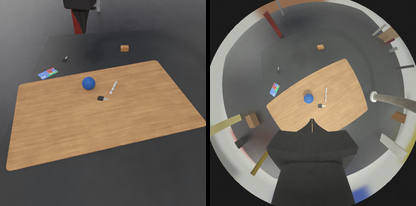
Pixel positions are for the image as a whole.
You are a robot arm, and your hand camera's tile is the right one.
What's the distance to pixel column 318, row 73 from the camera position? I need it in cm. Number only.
39.1

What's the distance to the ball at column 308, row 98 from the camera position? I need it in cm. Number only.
35.9

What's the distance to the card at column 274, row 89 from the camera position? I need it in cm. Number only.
41.1

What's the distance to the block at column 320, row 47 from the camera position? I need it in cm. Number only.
34.0

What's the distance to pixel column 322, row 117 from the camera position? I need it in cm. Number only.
43.5

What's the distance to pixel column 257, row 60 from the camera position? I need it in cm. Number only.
102.6

